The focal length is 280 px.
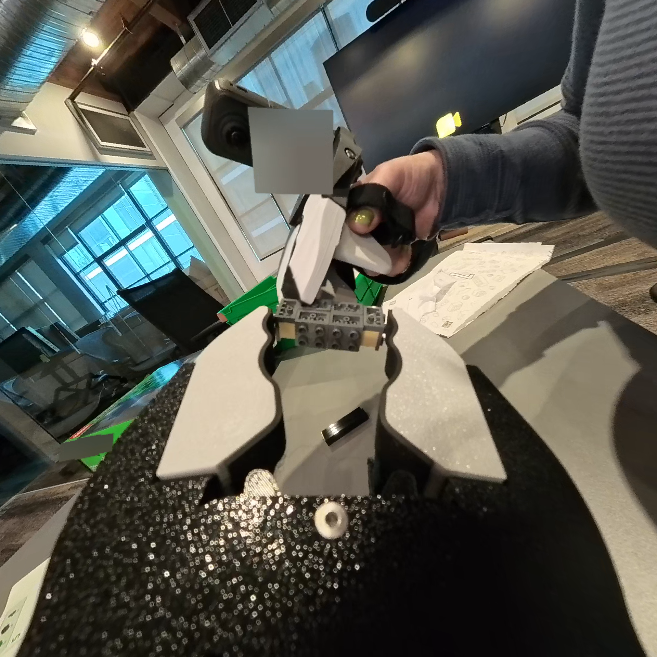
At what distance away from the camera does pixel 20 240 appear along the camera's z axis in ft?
13.777

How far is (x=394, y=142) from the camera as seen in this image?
2.302 meters

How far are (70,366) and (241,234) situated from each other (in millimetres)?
2785

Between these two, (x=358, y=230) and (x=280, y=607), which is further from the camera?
(x=358, y=230)

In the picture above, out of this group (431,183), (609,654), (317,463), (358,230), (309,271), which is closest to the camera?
(609,654)

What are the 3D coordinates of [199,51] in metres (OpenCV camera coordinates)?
(-1.270, -2.734, 2.717)

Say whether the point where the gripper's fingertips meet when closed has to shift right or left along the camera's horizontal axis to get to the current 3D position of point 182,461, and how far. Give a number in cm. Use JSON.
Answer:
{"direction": "left", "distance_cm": 3.3}

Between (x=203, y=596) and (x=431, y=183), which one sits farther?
(x=431, y=183)

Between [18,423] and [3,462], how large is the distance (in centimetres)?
37.9

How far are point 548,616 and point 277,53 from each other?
4656 millimetres

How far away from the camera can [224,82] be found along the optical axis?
0.178 m

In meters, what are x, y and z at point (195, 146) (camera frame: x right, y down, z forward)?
(-1.878, -2.571, 3.904)

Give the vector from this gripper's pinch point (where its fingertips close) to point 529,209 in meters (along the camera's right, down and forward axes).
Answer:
(0.188, -0.102, 0.113)

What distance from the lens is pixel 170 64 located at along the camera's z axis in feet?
9.947

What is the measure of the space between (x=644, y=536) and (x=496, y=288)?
11.35 inches

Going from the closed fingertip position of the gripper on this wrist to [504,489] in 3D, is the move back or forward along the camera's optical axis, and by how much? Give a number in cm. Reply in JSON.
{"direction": "back", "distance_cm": 8.6}

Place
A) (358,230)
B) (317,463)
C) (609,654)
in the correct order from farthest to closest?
(317,463)
(358,230)
(609,654)

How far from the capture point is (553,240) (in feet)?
6.197

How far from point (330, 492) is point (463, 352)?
19.9 cm

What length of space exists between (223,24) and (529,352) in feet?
12.424

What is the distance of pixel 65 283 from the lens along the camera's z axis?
193.17 inches

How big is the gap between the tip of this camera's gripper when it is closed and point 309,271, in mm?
23

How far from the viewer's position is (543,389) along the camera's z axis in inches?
8.62

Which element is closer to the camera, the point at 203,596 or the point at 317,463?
the point at 203,596

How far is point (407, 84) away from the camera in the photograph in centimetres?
213.5

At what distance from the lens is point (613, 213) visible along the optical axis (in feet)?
0.518

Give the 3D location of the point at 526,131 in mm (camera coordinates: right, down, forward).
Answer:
(176, -175, 245)
